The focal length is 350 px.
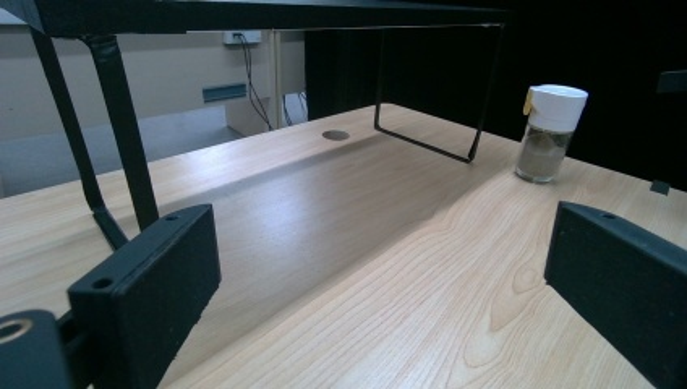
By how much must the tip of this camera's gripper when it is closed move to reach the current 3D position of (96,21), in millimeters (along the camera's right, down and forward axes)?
(-147, -104, 80)

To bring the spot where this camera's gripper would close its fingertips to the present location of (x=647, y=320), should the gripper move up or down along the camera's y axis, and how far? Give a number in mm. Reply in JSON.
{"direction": "down", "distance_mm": 18}

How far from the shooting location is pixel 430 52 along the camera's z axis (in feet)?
4.370

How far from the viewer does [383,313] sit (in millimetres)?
352

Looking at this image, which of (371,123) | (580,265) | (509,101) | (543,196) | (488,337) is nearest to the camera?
(580,265)

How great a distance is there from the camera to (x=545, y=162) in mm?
611

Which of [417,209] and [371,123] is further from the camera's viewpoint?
[371,123]

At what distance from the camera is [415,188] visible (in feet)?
1.930

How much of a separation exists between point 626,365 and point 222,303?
37.8 centimetres

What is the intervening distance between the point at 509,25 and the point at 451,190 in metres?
0.277

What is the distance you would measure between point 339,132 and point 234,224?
16.02 inches

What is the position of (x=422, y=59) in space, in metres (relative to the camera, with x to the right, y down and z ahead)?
(0.305, -0.530, 1.370)

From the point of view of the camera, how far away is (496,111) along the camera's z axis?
1.171 m

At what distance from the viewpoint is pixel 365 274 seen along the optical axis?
1.317 feet

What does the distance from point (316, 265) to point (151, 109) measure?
158.9cm

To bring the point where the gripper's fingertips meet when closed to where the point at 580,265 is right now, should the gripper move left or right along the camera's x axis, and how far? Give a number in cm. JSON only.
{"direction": "right", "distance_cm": 5.0}

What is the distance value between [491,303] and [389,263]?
11.8 cm

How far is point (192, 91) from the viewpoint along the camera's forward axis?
1.748 m

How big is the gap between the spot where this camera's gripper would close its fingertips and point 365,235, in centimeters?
35.6

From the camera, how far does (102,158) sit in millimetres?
2042

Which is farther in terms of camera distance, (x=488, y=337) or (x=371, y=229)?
(x=371, y=229)

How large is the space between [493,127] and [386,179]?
0.754m

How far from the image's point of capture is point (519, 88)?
3.578 ft

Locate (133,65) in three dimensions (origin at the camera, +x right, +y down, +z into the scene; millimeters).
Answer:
(-911, -560, 1514)

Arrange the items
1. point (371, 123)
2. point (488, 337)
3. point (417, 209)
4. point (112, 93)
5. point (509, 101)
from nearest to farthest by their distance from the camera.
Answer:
point (112, 93)
point (488, 337)
point (417, 209)
point (371, 123)
point (509, 101)

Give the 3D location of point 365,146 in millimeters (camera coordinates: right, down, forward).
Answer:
(45, -101, 740)

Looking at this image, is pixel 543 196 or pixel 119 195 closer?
pixel 119 195
